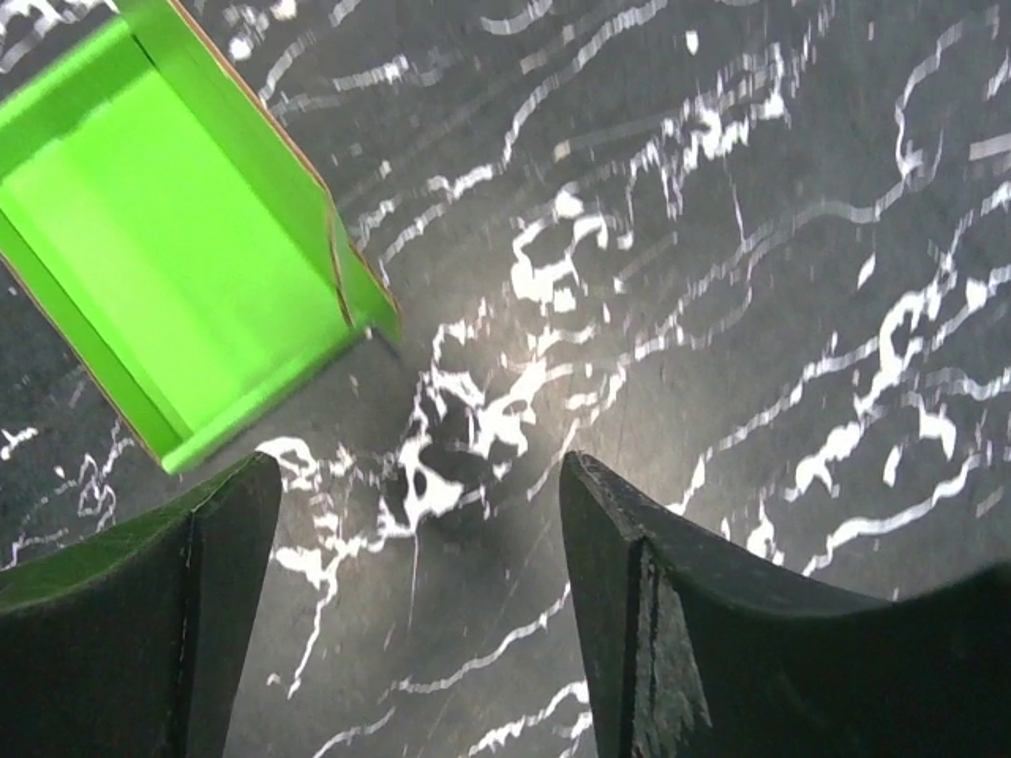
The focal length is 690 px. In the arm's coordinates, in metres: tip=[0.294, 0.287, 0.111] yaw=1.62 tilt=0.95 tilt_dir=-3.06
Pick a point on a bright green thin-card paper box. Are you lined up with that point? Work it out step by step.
Bright green thin-card paper box: at (136, 185)
Spot straight below the gripper: (436, 455)
Gap right in the image ≈ -0.106 m
Gap up in the image ≈ 0.096 m
Image right, in the arm's axes = (cos(yaw), sin(yaw)) = (cos(1.62), sin(1.62)) = (-0.049, 0.999)
Image up, in the arm's axes = (-sin(yaw), cos(yaw)) = (-0.999, -0.049)
Move = gap right × image right + gap up × image up = -0.106 × (-0.049, 0.999) + 0.096 × (-0.999, -0.049) = (-0.091, -0.111) m
New position = tip + move = (0.294, 0.287) + (-0.091, -0.111) = (0.203, 0.176) m
Distance to move = √((-0.091)² + (-0.111)²) = 0.144 m
Lined up (within 0.02 m)? 0.144 ≥ 0.02, so no
